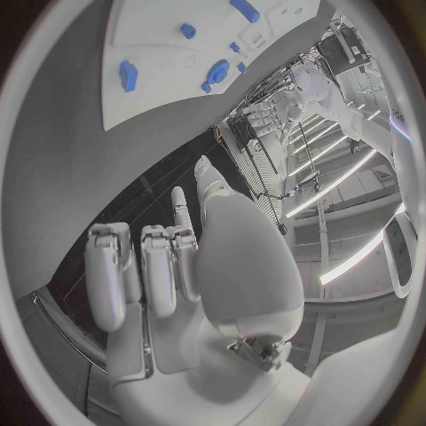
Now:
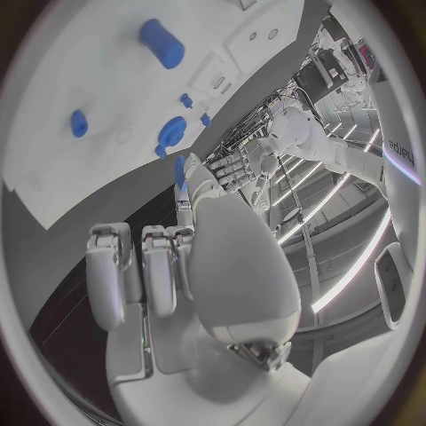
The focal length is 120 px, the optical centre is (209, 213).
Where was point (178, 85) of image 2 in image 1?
[232, 35]
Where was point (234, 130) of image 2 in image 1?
[258, 87]
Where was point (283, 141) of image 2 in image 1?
[307, 95]
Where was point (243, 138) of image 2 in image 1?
[267, 95]
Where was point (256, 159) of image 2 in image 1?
[282, 108]
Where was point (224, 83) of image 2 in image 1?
[261, 40]
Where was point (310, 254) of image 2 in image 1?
[322, 229]
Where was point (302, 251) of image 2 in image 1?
[315, 226]
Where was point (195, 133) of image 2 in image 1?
[230, 80]
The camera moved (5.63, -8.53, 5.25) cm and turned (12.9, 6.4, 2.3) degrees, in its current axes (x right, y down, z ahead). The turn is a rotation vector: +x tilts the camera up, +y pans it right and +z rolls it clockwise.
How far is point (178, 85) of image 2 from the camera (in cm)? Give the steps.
Match in image 1: (232, 35)
Lens distortion: too large to triangulate
Depth ≈ 12.4 cm
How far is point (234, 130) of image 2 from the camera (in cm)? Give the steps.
Match in image 1: (258, 87)
Lens distortion: too large to triangulate
Depth ≈ 63.8 cm
